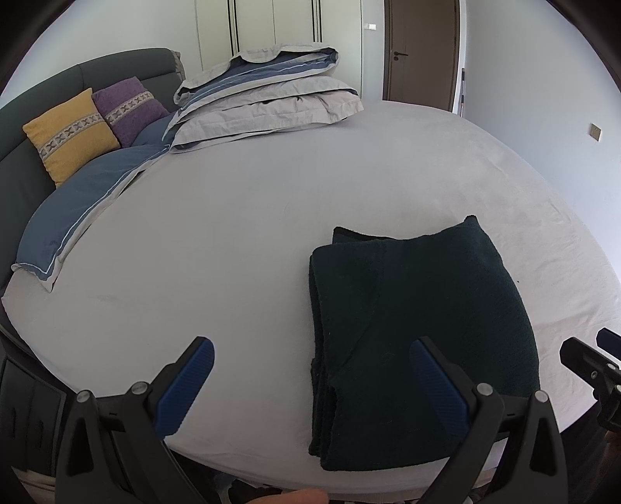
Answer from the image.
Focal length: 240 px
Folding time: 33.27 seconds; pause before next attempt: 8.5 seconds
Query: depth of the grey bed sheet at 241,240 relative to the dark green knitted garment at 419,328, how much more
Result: 154 mm
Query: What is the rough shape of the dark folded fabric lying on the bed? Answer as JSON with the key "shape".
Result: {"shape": "rectangular"}
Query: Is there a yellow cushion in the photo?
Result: Yes, there is.
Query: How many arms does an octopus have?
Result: An octopus has eight arms.
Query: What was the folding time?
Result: 33.27 seconds
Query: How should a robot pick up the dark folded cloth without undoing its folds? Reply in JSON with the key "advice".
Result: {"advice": "Grip all the layers together at a folded edge, lift slowly and support it from underneath."}
